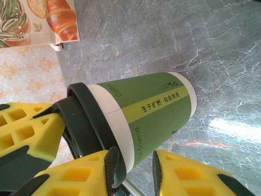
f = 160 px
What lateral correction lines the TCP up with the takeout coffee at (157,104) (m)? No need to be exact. right: 0.02 metres
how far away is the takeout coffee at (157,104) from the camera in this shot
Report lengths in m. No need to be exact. 0.13 metres
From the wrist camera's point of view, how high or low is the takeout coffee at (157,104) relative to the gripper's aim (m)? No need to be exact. up: 0.01 metres
